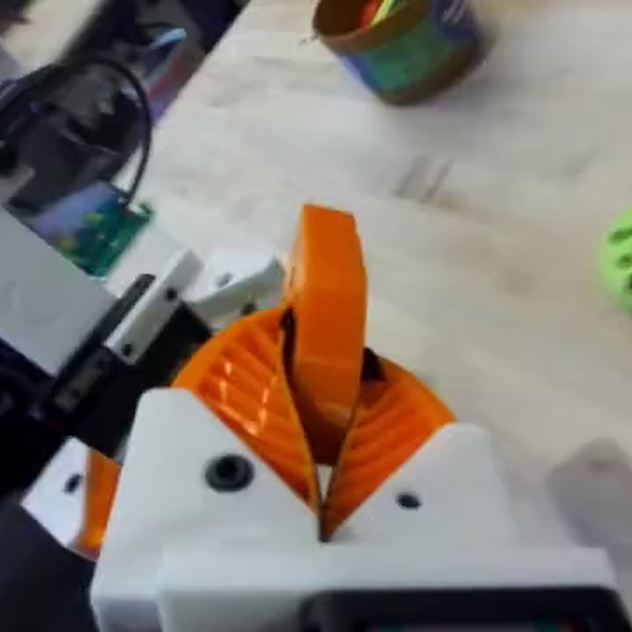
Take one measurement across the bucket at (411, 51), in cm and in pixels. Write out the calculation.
Real size ~ 14.0 cm
Edges: (334, 51), (483, 51)
Apparent size = 483 - 334 = 149 px
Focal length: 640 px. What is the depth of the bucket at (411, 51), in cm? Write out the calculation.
Distance = focal length * real size / apparent size = 640 * 14.0 / 149 = 60.1 cm
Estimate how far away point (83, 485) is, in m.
0.306
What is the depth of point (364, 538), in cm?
12.8
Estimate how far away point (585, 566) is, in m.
0.108
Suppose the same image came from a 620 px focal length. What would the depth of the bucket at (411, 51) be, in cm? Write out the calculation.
Distance = focal length * real size / apparent size = 620 * 14.0 / 149 = 58.3 cm
